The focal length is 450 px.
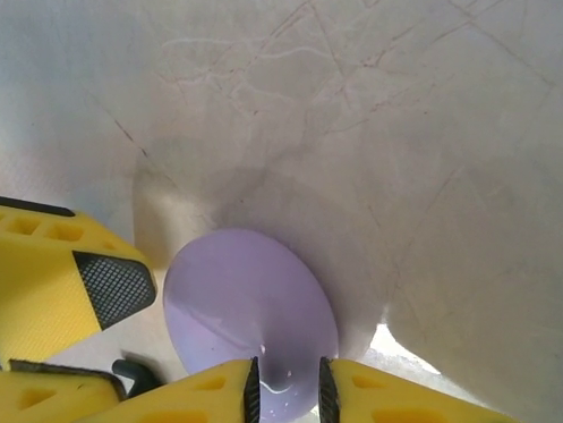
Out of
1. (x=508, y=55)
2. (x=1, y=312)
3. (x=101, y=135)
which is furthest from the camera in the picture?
(x=101, y=135)

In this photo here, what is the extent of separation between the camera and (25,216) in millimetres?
134

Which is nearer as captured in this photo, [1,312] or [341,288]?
[341,288]

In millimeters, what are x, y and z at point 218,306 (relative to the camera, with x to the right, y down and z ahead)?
(-15, 23, 106)

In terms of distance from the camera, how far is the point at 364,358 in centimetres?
10.4

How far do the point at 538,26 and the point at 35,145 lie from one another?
0.178 meters

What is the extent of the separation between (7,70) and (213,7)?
11.9 centimetres

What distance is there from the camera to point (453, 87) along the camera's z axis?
7.4cm

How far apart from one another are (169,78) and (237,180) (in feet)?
0.108

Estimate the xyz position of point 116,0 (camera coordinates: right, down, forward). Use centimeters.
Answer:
(-4.5, -5.7, 12.0)

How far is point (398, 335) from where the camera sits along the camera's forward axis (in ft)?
0.315

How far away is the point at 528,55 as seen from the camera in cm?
6.6

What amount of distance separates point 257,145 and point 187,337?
0.173ft

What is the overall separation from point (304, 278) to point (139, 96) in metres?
0.071

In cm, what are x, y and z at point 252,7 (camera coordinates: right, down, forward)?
(-0.6, -4.3, 9.4)

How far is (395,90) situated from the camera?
8.0cm

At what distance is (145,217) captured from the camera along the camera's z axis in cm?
14.4

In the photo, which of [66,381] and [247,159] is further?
[247,159]

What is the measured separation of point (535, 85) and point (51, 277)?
0.124 meters

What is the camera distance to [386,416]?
2.71 inches

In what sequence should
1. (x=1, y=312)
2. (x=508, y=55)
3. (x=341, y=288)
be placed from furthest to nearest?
1. (x=1, y=312)
2. (x=341, y=288)
3. (x=508, y=55)

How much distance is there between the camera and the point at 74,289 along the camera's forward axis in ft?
0.420
